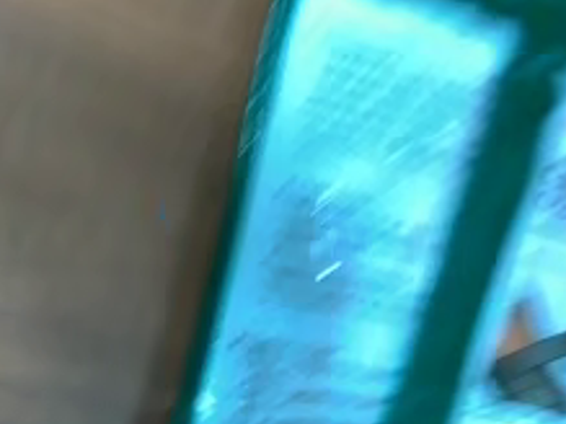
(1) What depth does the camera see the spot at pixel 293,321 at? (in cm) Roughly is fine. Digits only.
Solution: 19
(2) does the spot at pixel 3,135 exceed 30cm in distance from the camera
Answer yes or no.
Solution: No.
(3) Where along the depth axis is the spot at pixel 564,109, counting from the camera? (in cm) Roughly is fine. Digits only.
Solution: 22
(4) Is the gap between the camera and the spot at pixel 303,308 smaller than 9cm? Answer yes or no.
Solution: No.
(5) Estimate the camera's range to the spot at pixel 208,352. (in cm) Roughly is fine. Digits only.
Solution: 18
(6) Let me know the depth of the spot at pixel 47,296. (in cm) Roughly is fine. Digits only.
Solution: 17
